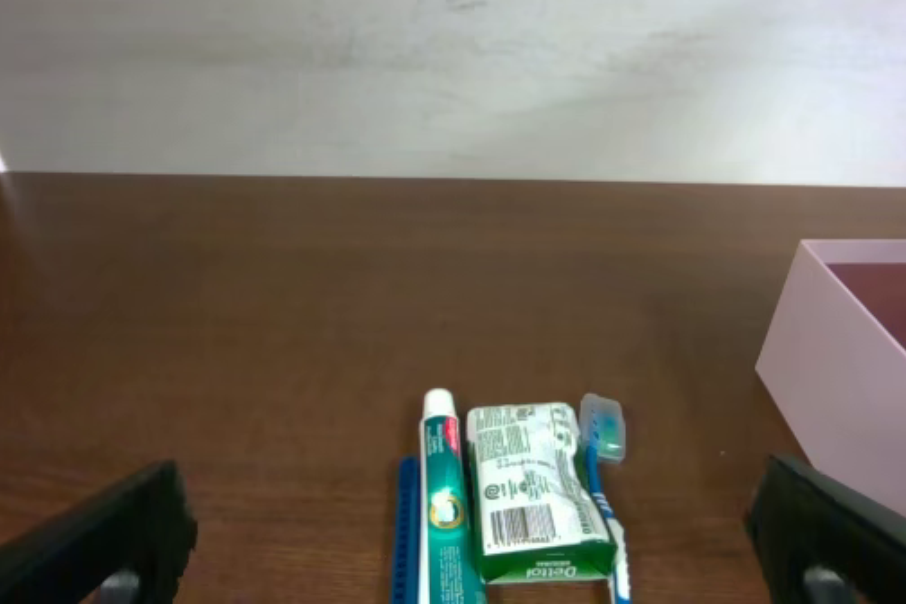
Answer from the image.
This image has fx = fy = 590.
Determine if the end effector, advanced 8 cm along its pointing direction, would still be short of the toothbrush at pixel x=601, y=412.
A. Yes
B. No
A. Yes

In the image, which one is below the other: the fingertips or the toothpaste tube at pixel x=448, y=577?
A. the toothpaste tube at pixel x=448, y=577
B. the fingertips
A. the toothpaste tube at pixel x=448, y=577

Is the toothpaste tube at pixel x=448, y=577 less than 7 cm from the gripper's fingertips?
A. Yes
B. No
B. No

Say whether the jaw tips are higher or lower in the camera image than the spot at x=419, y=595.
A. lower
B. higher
B. higher

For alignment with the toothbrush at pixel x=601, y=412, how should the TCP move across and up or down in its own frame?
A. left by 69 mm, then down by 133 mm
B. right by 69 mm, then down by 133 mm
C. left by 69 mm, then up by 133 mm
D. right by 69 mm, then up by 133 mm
B. right by 69 mm, then down by 133 mm

